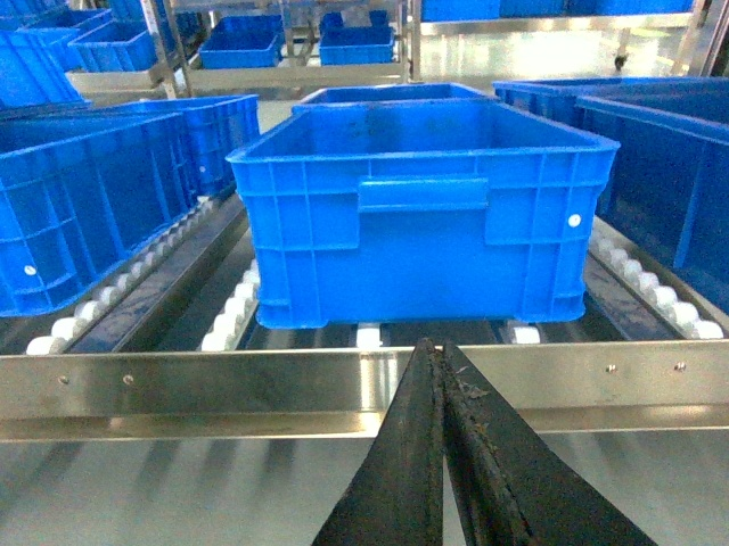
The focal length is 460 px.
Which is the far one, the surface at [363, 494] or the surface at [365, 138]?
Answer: the surface at [365, 138]
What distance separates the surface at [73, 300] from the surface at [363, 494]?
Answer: 547 mm
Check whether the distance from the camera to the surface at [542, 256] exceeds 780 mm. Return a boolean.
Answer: false
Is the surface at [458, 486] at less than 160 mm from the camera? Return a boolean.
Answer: true
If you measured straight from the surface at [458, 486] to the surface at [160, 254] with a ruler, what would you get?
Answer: 628 mm
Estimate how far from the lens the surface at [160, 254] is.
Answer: 615 mm
